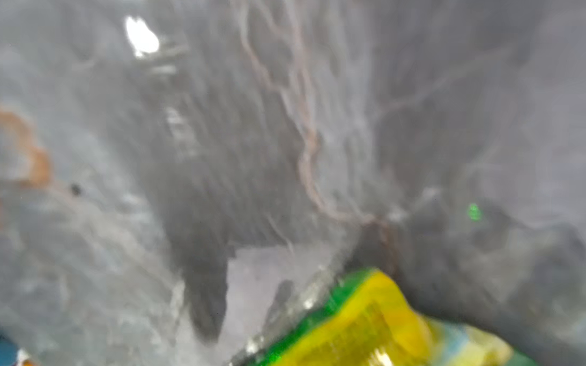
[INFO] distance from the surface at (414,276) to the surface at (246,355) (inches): 2.0
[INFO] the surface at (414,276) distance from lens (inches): 3.2
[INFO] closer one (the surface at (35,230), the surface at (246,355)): surface at (35,230)
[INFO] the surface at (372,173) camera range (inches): 2.6
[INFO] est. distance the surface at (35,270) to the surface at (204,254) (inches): 1.3
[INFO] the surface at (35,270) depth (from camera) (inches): 3.1
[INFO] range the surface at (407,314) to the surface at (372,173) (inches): 1.4
